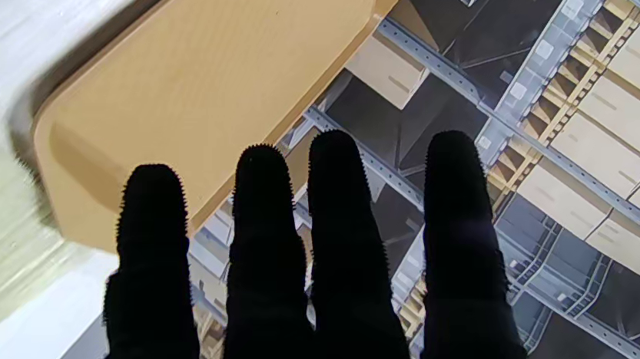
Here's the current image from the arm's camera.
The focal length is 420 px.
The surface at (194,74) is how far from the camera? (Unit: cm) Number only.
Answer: 25.8
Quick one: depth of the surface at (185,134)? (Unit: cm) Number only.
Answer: 30.2
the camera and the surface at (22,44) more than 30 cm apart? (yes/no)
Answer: no
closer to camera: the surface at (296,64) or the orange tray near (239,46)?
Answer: orange tray near (239,46)
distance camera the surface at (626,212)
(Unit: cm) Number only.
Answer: 67.4
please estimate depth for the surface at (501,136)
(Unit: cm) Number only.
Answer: 68.1
